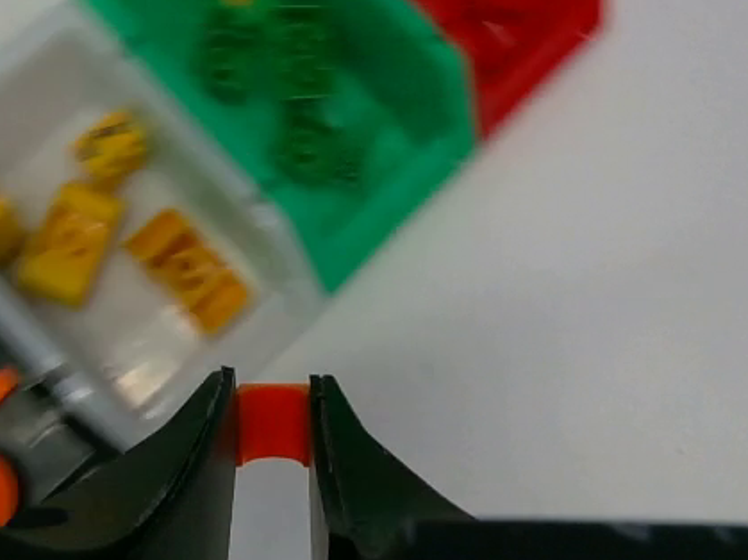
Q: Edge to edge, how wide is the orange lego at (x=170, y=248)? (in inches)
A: ~1.1 in.
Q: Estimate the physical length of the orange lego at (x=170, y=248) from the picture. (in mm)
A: ~65 mm.
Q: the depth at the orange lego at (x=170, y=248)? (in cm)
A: ~33.8 cm.
